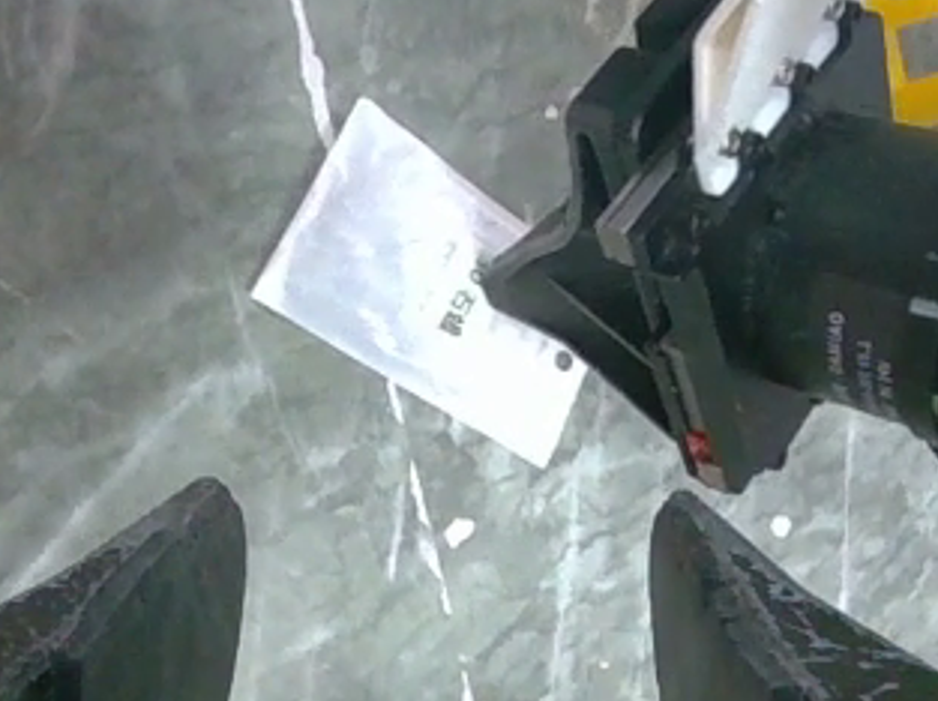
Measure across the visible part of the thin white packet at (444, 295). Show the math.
Real size ≈ 5.9 cm
Opposite edges: (392, 383), (499, 206)
Apparent size = √((499 − 392)² + (383 − 206)²) = 207 px
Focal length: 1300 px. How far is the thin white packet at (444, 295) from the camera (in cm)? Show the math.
Depth = focal length × real size ÷ apparent size = 1300 × 5.9 ÷ 207 = 37.1 cm
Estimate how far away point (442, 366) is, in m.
0.348
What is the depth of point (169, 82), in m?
0.318
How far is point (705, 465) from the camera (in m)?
0.281
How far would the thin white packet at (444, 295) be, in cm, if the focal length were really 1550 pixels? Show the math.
Depth = focal length × real size ÷ apparent size = 1550 × 5.9 ÷ 207 = 44.2 cm
